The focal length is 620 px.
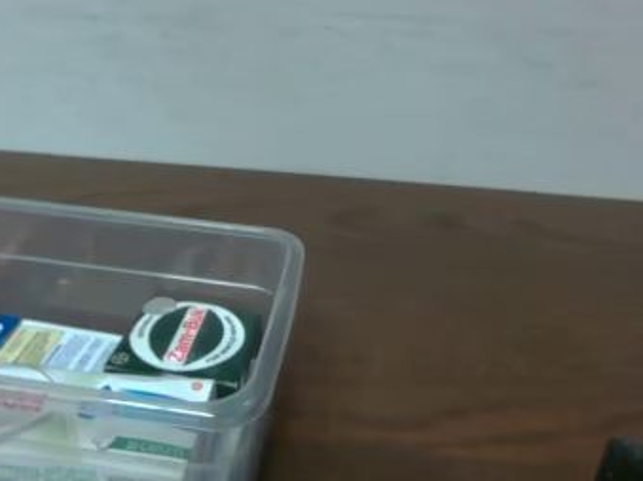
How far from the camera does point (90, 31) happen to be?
0.560 meters

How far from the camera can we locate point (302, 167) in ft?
2.040

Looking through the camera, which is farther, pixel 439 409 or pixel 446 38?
pixel 446 38

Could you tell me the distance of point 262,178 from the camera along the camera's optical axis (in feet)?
1.976

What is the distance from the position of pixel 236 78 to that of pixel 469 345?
13.09 inches

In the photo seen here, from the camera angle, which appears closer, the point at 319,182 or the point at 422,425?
the point at 422,425

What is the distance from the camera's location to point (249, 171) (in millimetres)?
617

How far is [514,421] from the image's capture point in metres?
0.341

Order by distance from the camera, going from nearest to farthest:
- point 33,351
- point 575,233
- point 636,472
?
point 636,472
point 33,351
point 575,233

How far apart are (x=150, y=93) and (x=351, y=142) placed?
0.654 ft

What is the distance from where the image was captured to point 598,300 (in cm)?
45.6

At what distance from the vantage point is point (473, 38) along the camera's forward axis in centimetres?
55.8

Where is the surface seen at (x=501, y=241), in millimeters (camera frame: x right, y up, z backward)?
(149, -1, -520)

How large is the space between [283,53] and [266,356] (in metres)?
0.389

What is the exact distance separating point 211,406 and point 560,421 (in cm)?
21.8

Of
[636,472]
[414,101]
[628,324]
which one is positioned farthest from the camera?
[414,101]

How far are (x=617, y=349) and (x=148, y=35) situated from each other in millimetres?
459

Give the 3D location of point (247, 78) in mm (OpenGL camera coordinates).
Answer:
(-70, 151, -576)

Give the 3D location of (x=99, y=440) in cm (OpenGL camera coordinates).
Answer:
(-8.4, -7.5, -22.5)

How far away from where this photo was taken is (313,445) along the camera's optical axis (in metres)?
0.314

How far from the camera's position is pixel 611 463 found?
0.308 feet

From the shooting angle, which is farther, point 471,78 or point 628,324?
point 471,78

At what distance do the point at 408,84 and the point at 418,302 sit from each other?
235 mm
